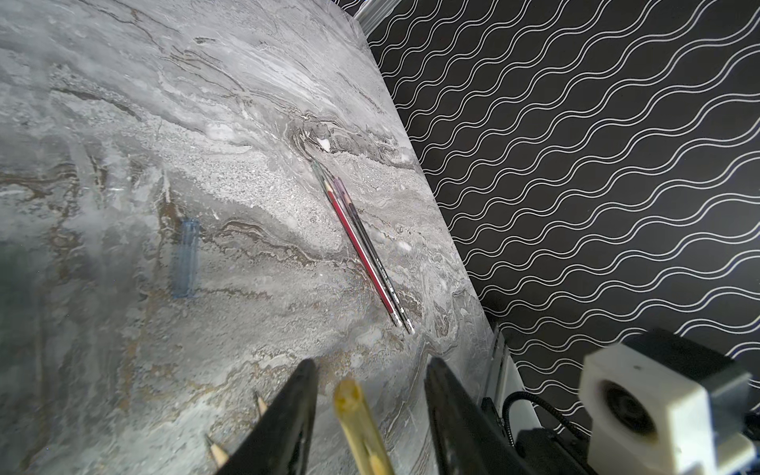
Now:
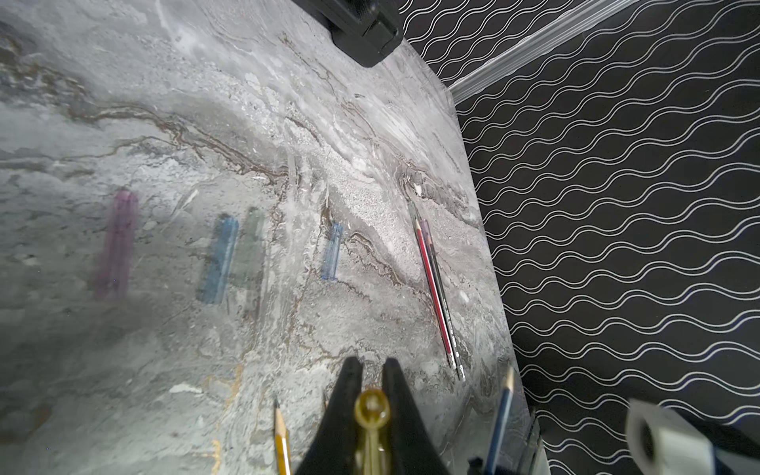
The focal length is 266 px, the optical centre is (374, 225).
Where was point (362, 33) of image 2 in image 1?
out of view
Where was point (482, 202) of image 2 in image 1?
[415, 139]
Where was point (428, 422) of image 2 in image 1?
[374, 395]
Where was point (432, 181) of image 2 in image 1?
[344, 130]
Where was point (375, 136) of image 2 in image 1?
[243, 90]
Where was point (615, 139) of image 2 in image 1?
[531, 37]
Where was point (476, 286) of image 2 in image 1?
[419, 230]
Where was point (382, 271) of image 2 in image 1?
[283, 255]
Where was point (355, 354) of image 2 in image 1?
[255, 368]
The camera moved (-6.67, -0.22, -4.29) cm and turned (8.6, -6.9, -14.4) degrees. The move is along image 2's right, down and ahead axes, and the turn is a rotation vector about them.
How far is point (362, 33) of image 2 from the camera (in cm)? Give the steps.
Match in image 1: out of view, so can't triangulate
Estimated depth: about 29.5 cm
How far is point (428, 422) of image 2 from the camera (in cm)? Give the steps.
Match in image 1: (374, 395)
Lens distortion: small, but non-square pixels can throw off triangulation
Estimated depth: about 26.7 cm
